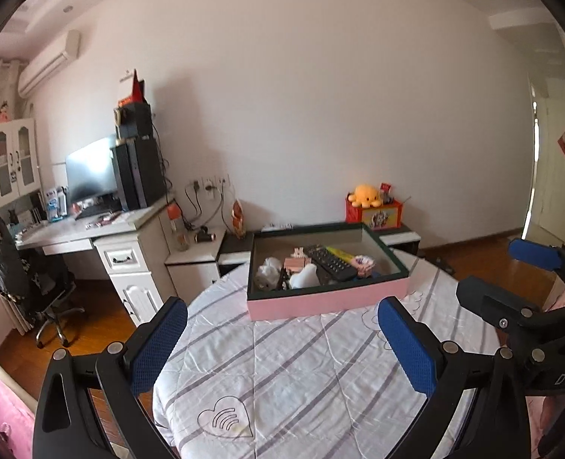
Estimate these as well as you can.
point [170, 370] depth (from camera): 0.26 m
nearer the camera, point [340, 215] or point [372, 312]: Point [372, 312]
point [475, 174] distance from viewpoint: 1.48 m
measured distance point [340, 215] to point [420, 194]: 0.67 m
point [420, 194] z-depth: 1.52 m
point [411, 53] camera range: 1.11 m
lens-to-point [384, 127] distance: 1.32 m
